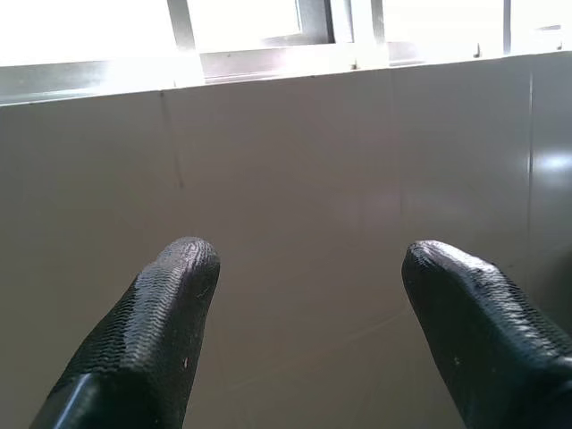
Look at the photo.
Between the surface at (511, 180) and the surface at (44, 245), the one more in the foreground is the surface at (44, 245).
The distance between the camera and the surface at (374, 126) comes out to 0.330 meters.
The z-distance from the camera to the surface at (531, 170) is 0.441 meters.
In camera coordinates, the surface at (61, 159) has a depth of 0.233 meters.
